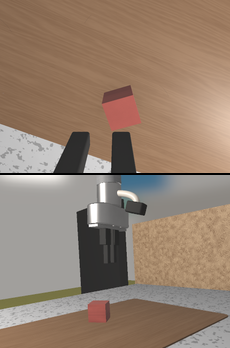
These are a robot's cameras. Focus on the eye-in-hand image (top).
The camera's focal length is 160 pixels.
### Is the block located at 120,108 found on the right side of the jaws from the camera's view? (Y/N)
Y.

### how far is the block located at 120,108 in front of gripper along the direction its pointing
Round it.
9 centimeters.

